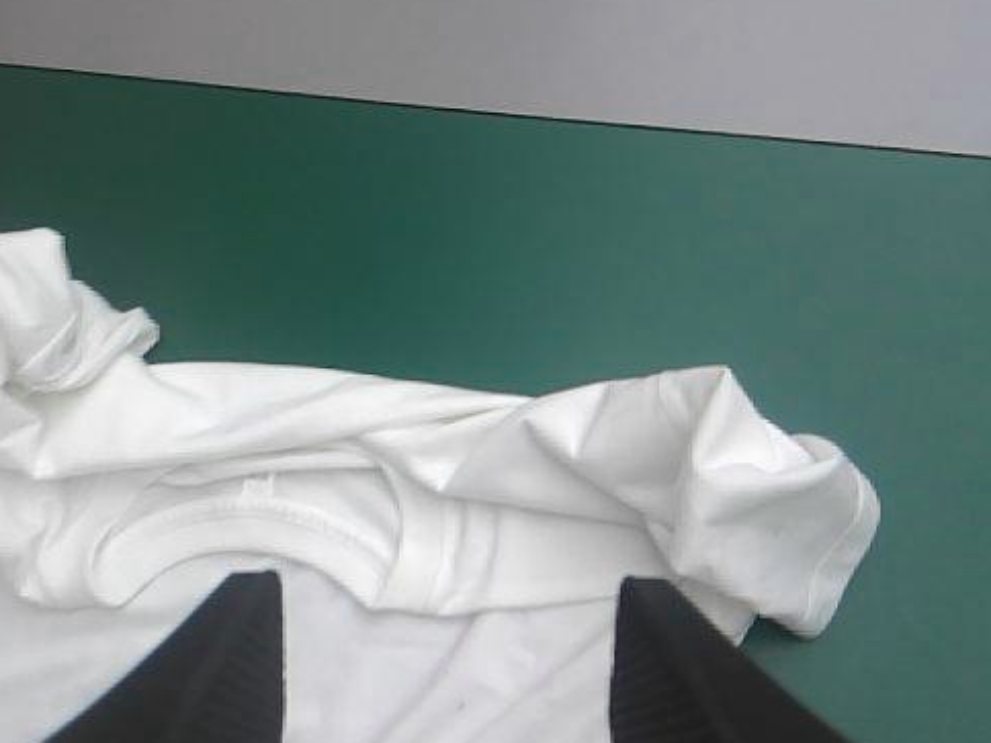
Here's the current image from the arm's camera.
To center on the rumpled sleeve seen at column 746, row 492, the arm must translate right.
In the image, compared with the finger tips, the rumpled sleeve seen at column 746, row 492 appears higher.
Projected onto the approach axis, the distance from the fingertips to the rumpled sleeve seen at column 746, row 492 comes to 221 millimetres.
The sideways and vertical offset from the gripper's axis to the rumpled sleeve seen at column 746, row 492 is 108 millimetres right and 92 millimetres down.
